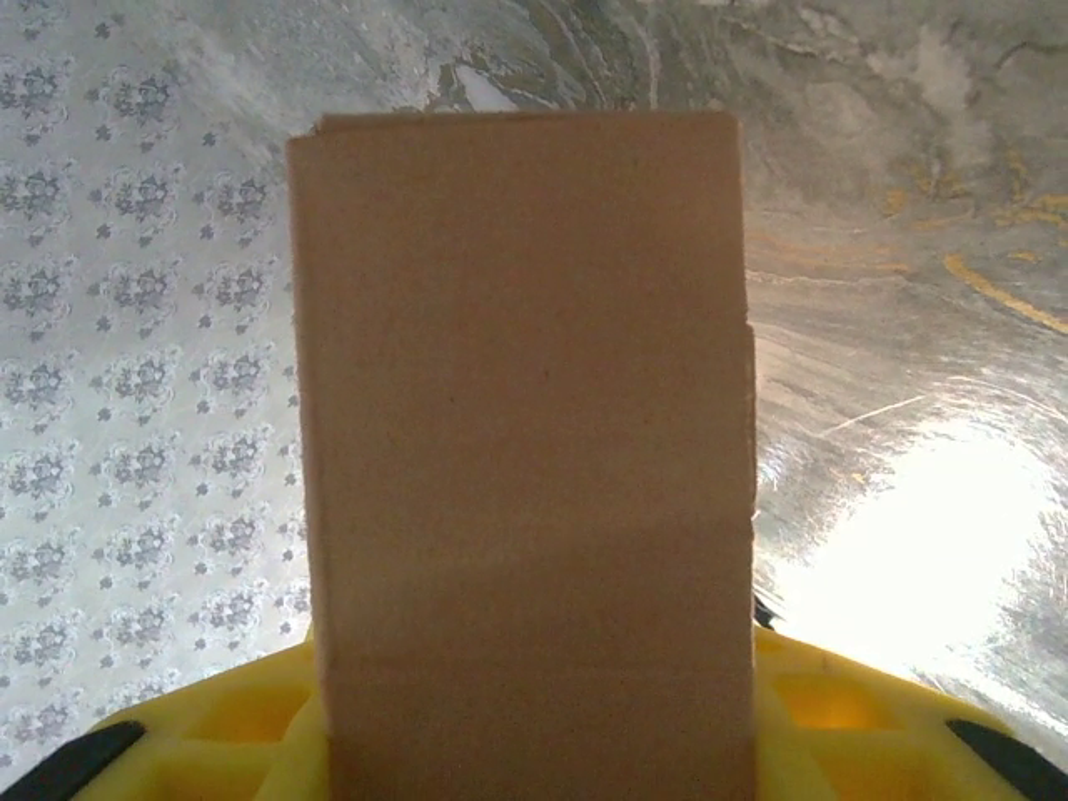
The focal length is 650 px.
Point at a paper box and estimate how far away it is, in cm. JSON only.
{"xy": [524, 341], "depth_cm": 5.9}
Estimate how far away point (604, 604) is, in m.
0.061
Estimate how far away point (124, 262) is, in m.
0.610
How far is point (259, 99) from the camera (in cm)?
34.6
